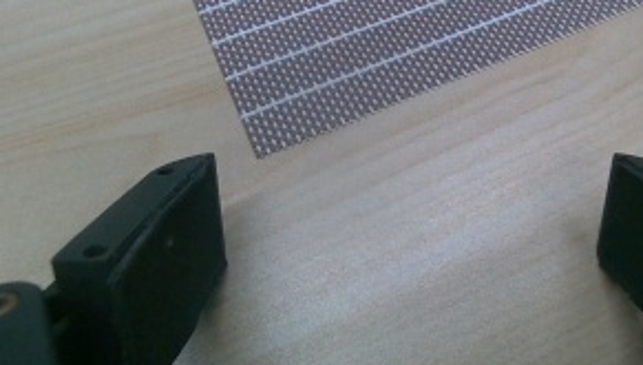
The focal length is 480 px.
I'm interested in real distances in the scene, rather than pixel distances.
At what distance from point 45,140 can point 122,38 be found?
0.111 feet

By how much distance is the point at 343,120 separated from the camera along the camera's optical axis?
0.12m

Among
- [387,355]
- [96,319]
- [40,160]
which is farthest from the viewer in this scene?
[40,160]

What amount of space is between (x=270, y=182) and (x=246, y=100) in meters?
0.02

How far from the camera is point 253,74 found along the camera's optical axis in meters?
0.12

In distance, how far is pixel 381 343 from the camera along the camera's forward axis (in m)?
0.10

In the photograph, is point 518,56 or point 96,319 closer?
point 96,319

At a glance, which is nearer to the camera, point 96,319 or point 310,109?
point 96,319

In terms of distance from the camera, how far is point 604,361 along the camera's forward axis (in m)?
0.09

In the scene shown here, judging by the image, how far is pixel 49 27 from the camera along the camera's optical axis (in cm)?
13.7

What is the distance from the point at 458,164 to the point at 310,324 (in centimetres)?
4.8

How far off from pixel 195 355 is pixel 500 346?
59mm

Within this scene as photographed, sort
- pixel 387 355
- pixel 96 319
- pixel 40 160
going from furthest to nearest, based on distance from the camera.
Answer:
pixel 40 160
pixel 387 355
pixel 96 319

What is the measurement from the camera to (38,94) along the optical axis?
12.7cm

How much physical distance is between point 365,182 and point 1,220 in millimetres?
81

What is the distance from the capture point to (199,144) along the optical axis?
0.384ft

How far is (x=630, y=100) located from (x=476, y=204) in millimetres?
51

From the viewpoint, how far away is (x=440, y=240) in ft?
0.34

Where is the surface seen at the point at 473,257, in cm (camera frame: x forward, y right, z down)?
(10.0, 3.2, 1.6)

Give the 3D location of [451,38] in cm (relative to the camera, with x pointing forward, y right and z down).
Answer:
(12.5, 3.5, -3.9)

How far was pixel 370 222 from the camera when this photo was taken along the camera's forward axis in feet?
0.35

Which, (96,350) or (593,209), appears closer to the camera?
(96,350)

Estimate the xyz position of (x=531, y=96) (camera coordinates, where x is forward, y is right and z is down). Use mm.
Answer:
(116, 53, -22)
